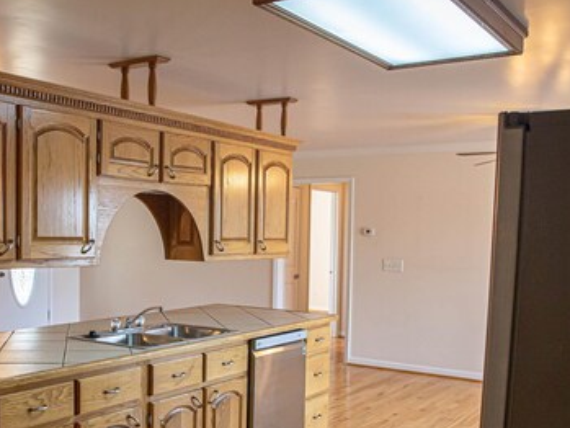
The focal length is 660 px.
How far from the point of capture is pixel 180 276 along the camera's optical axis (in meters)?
8.14

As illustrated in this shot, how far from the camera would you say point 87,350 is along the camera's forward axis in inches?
118

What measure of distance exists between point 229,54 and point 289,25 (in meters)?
0.56

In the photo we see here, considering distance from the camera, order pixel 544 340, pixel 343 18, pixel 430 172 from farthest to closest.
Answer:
1. pixel 430 172
2. pixel 343 18
3. pixel 544 340

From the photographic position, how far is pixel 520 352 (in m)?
1.36

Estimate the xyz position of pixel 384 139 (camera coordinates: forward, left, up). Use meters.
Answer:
(6.83, -0.96, 0.72)

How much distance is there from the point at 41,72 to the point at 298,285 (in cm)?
582

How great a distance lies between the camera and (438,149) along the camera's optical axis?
7137mm

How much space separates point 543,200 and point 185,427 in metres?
2.51

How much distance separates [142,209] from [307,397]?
461 cm

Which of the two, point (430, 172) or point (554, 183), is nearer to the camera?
point (554, 183)

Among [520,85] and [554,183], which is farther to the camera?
[520,85]

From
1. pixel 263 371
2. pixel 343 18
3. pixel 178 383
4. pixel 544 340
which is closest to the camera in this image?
pixel 544 340

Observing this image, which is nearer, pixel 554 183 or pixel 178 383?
pixel 554 183

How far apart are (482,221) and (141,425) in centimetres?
474

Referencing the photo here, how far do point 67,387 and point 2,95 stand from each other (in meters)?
1.26

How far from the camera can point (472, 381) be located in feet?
22.7

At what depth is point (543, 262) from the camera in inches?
53.4

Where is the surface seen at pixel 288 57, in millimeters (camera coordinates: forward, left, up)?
(3518, -6, 795)

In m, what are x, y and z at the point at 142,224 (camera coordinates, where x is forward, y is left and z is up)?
(8.36, 1.82, -0.13)

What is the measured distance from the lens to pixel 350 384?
6.60 metres

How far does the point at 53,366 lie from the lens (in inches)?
104

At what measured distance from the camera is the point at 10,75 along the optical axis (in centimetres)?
268
